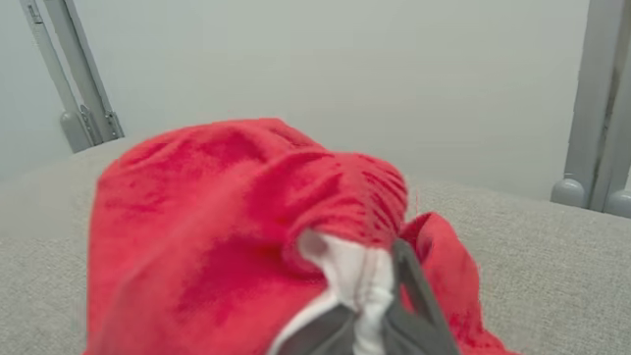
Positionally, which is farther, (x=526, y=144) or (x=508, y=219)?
(x=526, y=144)

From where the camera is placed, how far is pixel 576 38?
538 millimetres

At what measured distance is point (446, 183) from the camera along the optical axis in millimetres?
405

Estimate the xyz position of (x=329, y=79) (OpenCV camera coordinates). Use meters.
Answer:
(0.022, -0.150, 0.764)

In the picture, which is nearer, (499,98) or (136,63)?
(499,98)

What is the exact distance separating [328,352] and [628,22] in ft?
1.910

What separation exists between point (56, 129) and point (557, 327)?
3.627 ft

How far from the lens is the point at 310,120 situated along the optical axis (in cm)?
82.0

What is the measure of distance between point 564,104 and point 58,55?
98.4 centimetres

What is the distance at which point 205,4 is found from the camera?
33.34 inches

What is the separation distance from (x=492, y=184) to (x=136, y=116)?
2.601 ft

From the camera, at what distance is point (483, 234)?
32.1 centimetres

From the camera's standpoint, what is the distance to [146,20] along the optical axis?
94.6 centimetres

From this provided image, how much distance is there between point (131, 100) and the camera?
1.098m

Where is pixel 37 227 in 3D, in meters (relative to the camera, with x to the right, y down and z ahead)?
(-0.228, 0.041, 0.411)

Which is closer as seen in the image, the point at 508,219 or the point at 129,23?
the point at 508,219

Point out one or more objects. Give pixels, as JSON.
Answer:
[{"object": "red garment", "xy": [196, 253]}]

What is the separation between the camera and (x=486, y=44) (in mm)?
601
